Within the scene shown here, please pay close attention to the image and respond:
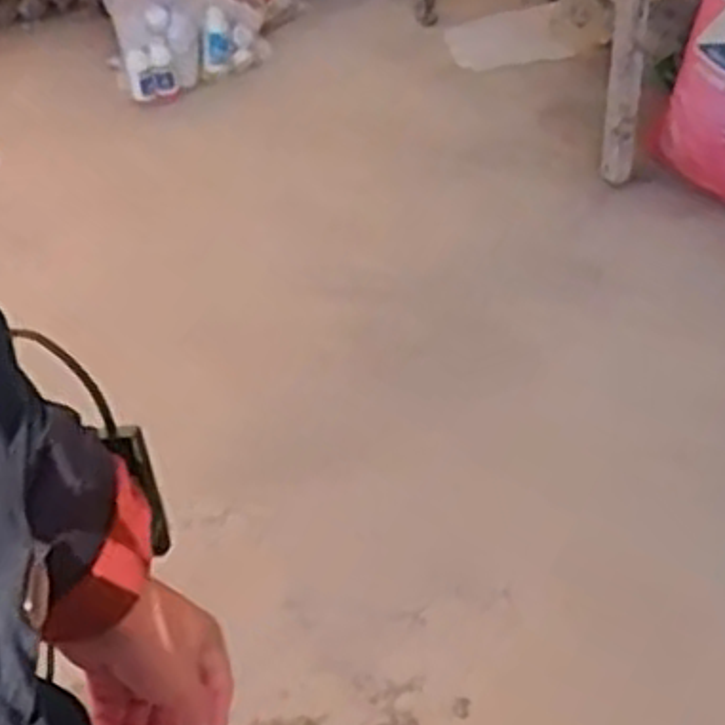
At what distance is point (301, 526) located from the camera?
4.953 feet

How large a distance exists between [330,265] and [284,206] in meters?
0.194

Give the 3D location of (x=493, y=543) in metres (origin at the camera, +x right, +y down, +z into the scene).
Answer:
(0.169, 0.231, 1.444)

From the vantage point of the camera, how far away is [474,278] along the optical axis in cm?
180.4

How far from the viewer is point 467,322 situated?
5.746ft

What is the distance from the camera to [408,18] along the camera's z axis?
7.692 feet

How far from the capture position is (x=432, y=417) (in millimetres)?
1617

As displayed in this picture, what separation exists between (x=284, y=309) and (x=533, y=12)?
0.931 meters

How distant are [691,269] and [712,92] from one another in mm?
275

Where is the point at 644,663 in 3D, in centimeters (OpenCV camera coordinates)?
(33.4, 35.7, 132.2)

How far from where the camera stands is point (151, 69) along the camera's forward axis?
219.8 cm

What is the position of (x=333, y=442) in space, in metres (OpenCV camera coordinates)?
(-0.038, 0.112, 1.612)

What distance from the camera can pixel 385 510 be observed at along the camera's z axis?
150.5cm

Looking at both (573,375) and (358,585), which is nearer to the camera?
(358,585)

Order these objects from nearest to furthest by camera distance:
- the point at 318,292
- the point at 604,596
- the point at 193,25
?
1. the point at 604,596
2. the point at 318,292
3. the point at 193,25

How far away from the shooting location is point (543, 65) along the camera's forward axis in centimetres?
224.6

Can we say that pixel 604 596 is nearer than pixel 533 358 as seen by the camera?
Yes

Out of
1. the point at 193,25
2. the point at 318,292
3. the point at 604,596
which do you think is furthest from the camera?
the point at 193,25

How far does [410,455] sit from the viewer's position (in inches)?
61.86

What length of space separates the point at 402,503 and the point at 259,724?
337mm

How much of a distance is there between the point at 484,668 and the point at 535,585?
13.4cm

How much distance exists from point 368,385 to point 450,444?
177 millimetres
